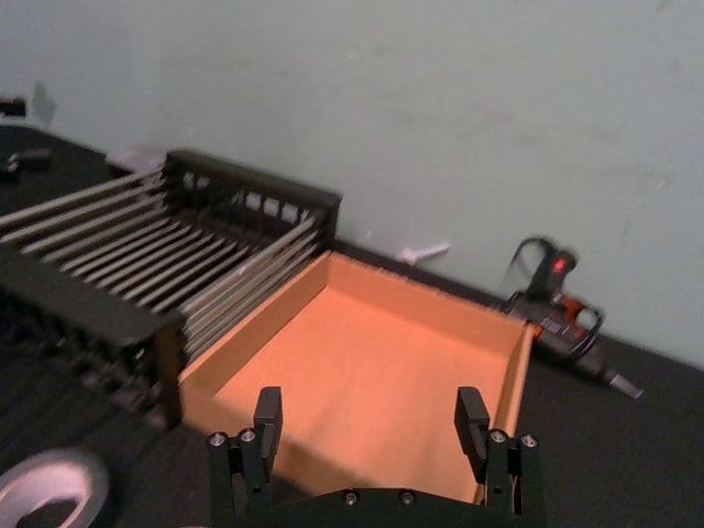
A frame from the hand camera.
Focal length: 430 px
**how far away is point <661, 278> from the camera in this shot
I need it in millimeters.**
409 millimeters

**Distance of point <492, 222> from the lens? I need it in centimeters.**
46 centimeters

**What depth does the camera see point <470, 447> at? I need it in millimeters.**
160 millimeters

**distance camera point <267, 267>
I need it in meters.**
0.34 meters

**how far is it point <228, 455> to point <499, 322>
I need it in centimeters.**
29 centimeters

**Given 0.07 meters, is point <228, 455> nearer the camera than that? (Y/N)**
N

